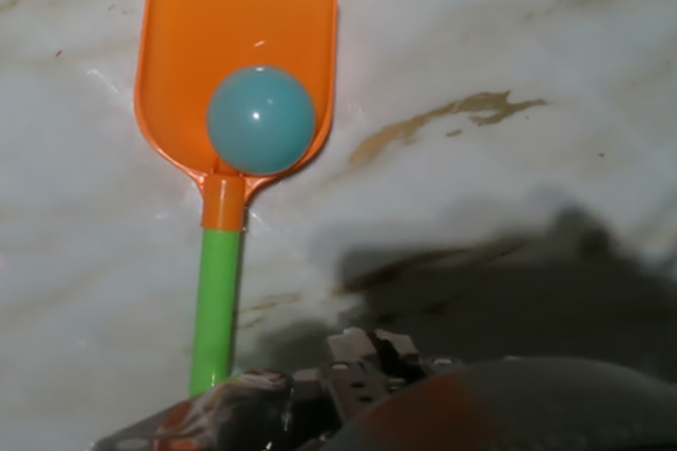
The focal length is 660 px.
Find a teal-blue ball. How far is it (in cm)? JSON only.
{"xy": [261, 106], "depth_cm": 30.9}
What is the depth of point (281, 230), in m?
0.367
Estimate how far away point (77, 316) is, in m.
0.371
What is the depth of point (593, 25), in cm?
36.0
